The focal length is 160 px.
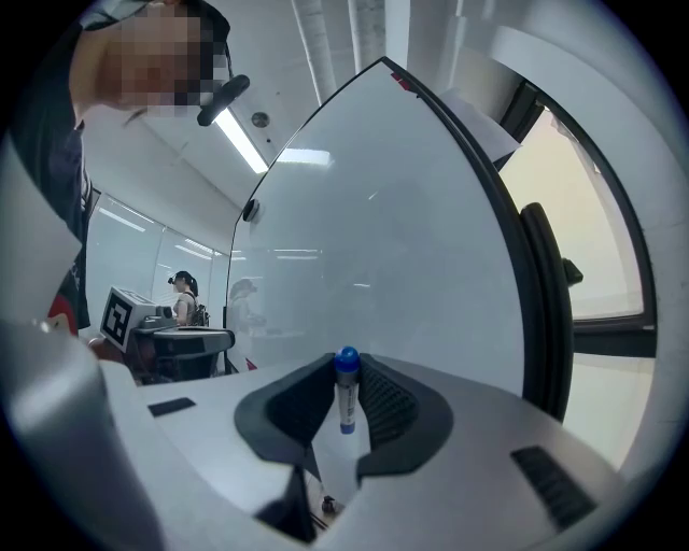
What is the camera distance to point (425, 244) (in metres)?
0.156

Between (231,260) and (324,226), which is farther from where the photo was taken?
(231,260)

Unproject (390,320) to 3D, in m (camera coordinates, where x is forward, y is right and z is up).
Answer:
(0.173, 0.050, -0.051)

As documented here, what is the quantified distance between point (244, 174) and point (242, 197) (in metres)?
0.694

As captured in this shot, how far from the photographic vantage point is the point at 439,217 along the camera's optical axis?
0.484 ft

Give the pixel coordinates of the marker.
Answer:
[347, 393]

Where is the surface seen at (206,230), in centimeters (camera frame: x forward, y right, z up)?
(261.3, -279.9, 88.0)

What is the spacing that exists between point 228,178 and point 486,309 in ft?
12.145

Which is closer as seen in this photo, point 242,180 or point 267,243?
point 267,243

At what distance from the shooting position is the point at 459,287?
12.9 cm

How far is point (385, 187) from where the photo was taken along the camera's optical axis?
0.197 m

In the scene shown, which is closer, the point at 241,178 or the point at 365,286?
the point at 365,286

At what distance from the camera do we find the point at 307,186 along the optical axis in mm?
343

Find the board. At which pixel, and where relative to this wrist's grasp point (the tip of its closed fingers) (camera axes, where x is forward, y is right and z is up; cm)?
(376,237), offset (9.3, 4.6, 10.0)

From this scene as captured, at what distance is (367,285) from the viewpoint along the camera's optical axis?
7.85 inches

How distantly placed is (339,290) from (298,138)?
56.6 centimetres

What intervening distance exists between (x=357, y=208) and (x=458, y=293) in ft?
0.564

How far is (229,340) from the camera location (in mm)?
178

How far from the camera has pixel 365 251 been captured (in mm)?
208
